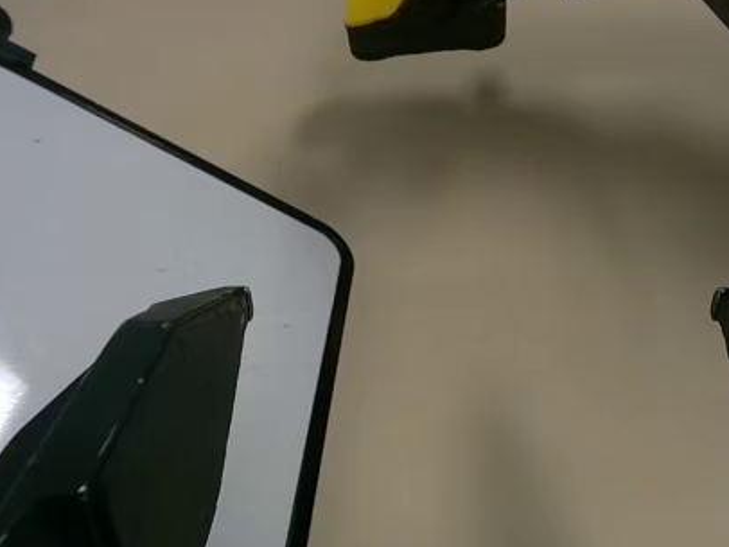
What distance separates the spot at [214, 343] from the spot at [460, 153] in millimetres? -> About 208 millimetres.
Can you measure the spot at [523, 86] to the spot at [20, 94] in millimetres? -> 215 millimetres
Between the spot at [304, 278] and the spot at [343, 94], what's the distance in millimetres? -> Best guess: 166 millimetres.
Depth reading at the spot at [343, 94] in millimetres? -> It's 339 millimetres away.
What's the range from the camera to the spot at [406, 164] in millimetres? -> It's 282 millimetres away.
Is the spot at [304, 278] nearer to the camera than the spot at [523, 86], or the other way round? -> Going with the spot at [304, 278].
camera to the spot at [214, 343] distance pls
Answer in millimetres. -> 91 millimetres, roughly.
Camera distance of the spot at [460, 153] in millimetres? -> Somewhere near 283 millimetres.
